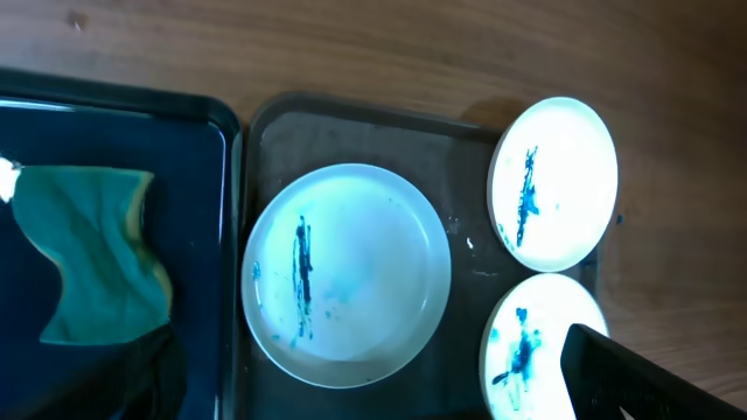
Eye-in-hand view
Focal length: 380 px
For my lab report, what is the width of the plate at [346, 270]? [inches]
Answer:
7.3 in
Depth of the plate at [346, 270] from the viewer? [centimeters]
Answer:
33.4 cm
